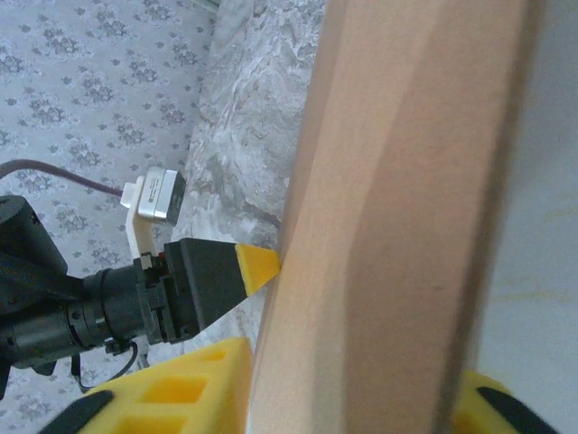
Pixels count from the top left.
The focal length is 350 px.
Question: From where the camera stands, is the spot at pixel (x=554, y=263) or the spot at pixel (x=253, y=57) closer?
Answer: The spot at pixel (x=554, y=263), I think.

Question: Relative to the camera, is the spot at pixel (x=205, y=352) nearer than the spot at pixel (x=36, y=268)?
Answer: yes

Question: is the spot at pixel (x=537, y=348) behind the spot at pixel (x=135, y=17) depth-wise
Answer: no

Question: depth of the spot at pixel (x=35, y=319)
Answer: Approximately 9.4 inches.

